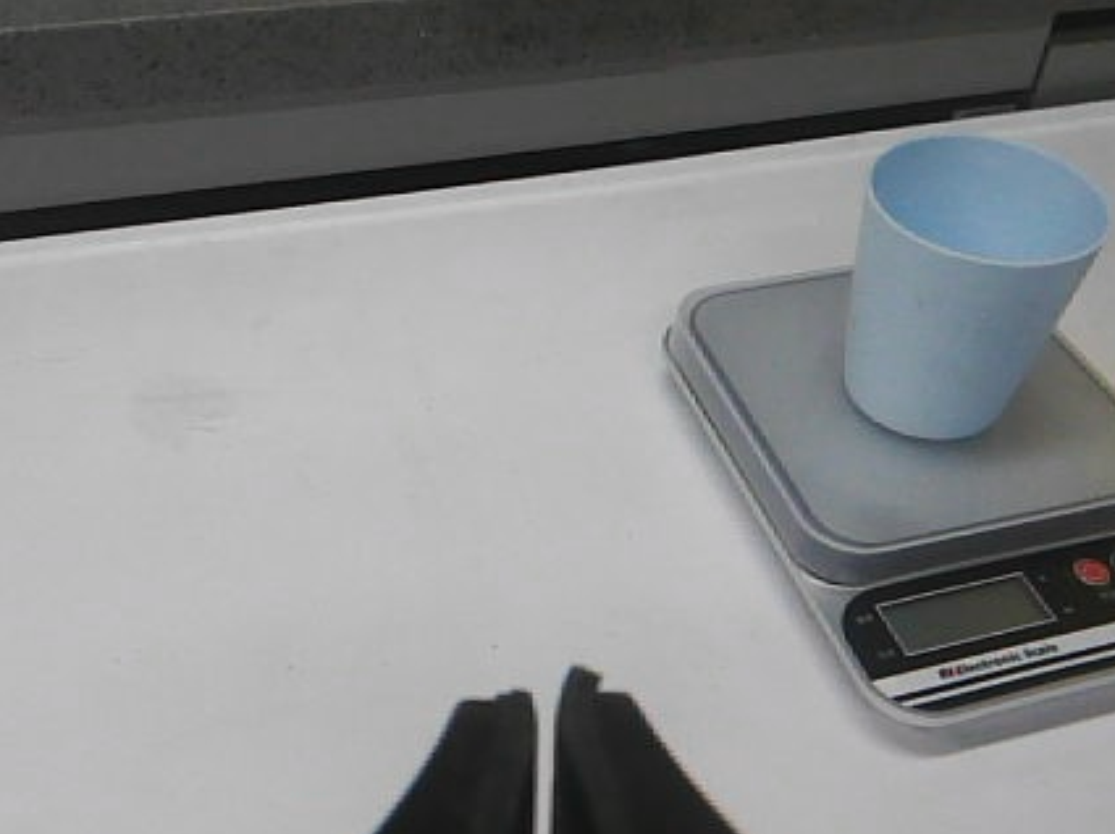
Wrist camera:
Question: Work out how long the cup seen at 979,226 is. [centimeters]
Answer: 10.1 cm

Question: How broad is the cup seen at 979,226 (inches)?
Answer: 2.6 in

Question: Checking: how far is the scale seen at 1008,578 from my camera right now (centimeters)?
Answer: 42.5 cm

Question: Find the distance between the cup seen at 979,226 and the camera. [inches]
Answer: 17.4 in

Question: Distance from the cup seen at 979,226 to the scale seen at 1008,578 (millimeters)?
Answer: 120 mm

